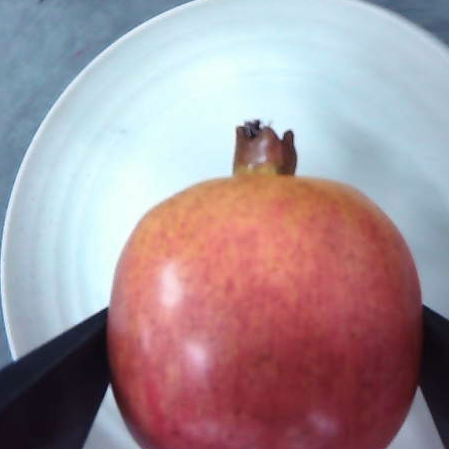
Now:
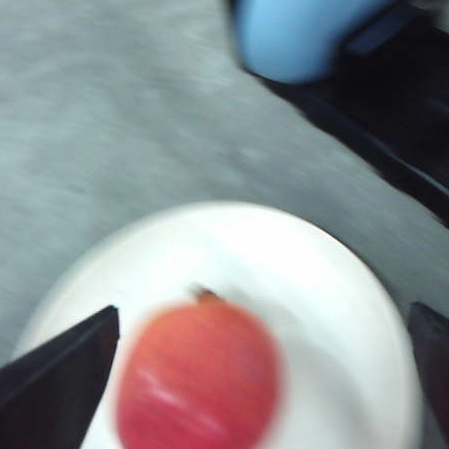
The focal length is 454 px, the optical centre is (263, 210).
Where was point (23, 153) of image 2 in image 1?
out of view
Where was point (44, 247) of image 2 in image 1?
[13, 80]
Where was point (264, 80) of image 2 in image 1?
out of view
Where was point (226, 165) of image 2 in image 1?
out of view
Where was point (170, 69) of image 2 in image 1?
out of view
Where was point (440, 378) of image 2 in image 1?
on the gripper
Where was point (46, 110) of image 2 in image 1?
out of view
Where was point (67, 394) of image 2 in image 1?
on the gripper
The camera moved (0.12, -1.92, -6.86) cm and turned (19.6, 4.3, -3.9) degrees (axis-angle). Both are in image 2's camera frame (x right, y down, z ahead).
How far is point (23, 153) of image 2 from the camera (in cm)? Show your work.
Same point in image 1: out of view, so can't triangulate
Depth ≈ 34.7 cm
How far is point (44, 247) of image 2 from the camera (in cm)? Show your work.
Same point in image 1: (13, 80)
Lens distortion: small
With the camera's turn undone = (13, 80) rotated by (-19.6, -4.3, 3.9) degrees = (-17, 219)
Parallax in x = -17 − 44 = -61 px
Pixels from centre = -17 − 263 = -280 px
Depth = (focal length × move right − pixels from centre × move ahead) ÷ parallax = (454 × 0.12 − (-280) × (-6.86)) ÷ (-61) = (54.48 − 1920.8) ÷ (-61) = -1866.32 ÷ (-61) = 30.6 cm
